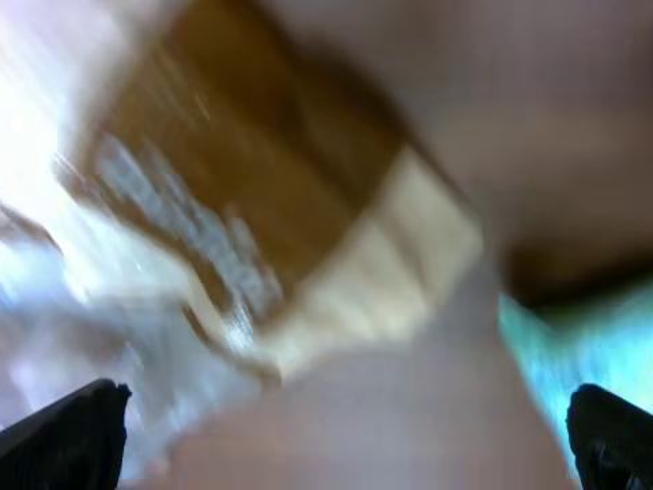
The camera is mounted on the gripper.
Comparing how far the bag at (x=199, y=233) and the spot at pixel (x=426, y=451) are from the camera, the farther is the spot at pixel (x=426, y=451).
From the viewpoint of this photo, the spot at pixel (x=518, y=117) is 0.12 meters away.
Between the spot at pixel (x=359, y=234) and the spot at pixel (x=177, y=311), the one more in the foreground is the spot at pixel (x=359, y=234).
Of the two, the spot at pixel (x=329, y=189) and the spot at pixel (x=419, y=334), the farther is the spot at pixel (x=419, y=334).
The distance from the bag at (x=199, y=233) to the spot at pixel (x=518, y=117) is 0.11 meters.
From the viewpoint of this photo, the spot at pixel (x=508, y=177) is 0.13 meters away.
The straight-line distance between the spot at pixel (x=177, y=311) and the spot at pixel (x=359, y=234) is 0.08 meters.
